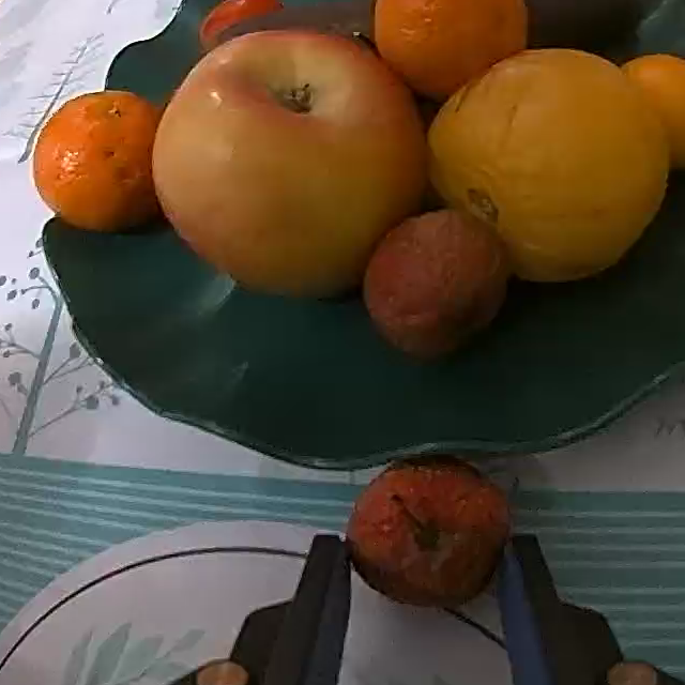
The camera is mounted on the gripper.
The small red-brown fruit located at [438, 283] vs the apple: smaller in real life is the small red-brown fruit.
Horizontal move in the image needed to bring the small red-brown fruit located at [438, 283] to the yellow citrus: right.
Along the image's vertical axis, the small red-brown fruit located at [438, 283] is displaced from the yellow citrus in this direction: down.
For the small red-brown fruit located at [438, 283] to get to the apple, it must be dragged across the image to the left.
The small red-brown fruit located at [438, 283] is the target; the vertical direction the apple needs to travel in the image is down.
